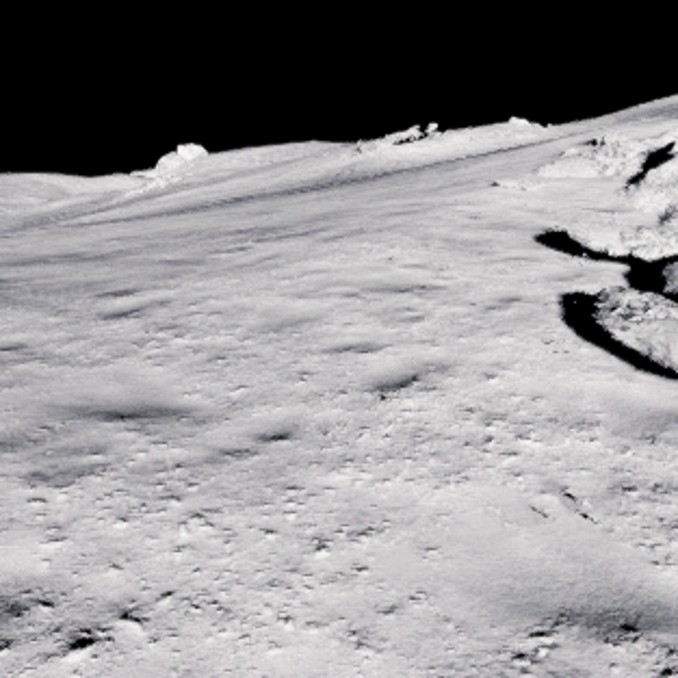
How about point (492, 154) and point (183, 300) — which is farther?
point (492, 154)

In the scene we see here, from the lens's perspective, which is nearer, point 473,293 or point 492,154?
point 473,293

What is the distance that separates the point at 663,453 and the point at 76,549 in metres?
4.13

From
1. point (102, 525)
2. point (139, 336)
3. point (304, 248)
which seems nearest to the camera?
point (102, 525)

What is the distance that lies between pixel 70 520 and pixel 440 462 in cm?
246

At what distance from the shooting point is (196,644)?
329 centimetres

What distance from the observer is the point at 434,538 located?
13.4 feet

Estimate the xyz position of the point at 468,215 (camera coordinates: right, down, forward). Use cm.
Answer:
(241, -223, 1252)

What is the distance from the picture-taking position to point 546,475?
190 inches

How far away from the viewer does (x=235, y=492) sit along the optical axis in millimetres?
4573

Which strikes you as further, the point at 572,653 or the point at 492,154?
the point at 492,154

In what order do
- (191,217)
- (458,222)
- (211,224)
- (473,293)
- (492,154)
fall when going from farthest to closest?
(492,154) → (191,217) → (211,224) → (458,222) → (473,293)

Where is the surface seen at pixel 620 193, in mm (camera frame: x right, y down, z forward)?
(5790, -2955, 13828)

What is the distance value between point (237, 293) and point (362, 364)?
293cm

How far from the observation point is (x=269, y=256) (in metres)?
11.1

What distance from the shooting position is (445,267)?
9.83 m

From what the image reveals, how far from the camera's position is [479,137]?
49629mm

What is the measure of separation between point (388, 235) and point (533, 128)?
46710 mm

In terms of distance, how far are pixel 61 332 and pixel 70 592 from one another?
17.2 ft

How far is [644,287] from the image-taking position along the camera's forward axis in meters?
8.90

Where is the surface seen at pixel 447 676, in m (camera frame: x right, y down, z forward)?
(0.50, 1.55, 3.08)

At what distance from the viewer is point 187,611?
3.51 metres

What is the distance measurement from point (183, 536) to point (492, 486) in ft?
6.72
